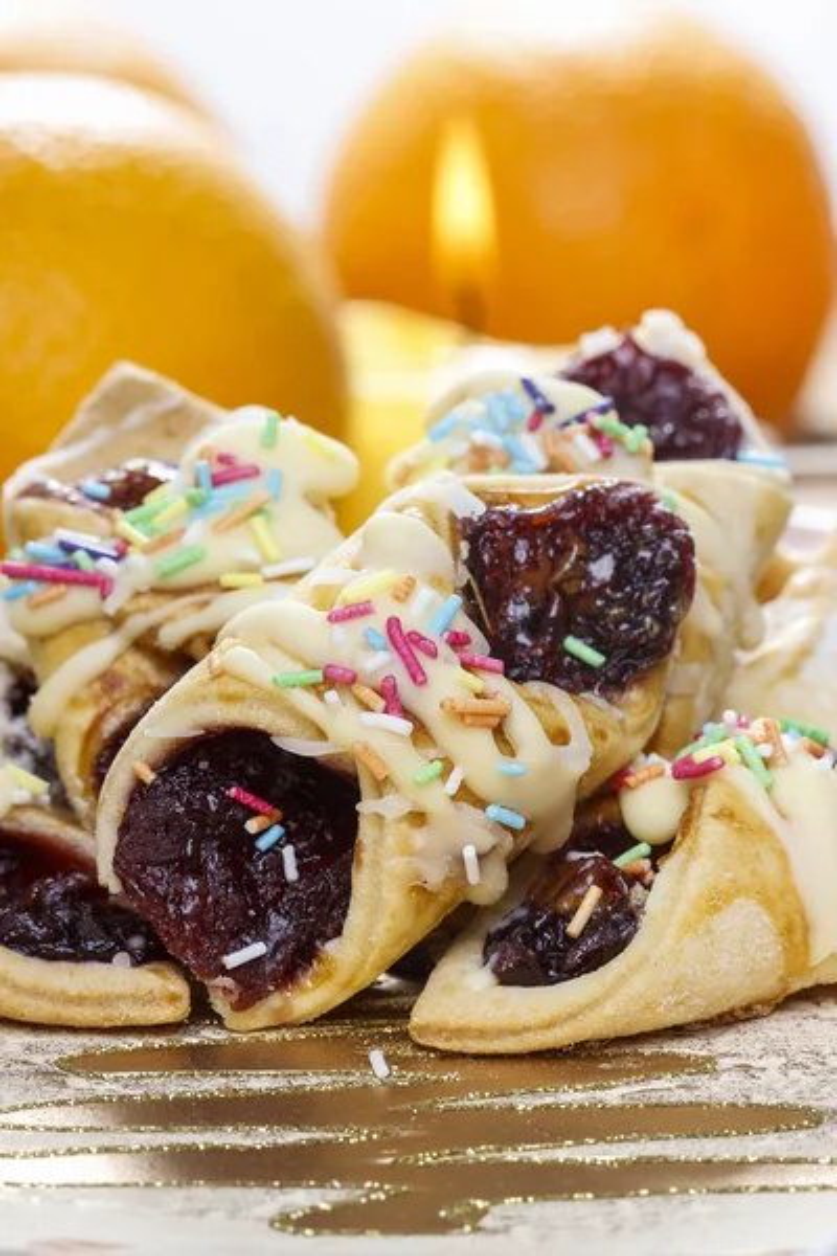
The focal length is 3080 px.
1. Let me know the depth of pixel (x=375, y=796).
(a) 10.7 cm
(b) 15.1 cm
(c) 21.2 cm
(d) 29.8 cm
d
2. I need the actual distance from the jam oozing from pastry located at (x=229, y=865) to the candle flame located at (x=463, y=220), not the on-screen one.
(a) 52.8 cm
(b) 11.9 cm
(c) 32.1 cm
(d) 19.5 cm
d
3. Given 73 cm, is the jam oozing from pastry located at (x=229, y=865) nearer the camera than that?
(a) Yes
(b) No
a
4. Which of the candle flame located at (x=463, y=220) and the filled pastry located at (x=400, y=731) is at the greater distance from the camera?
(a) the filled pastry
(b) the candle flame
b
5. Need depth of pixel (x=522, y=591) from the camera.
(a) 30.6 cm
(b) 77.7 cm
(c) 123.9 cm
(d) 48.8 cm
a
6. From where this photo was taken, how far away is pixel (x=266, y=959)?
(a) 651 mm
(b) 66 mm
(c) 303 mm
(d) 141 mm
c
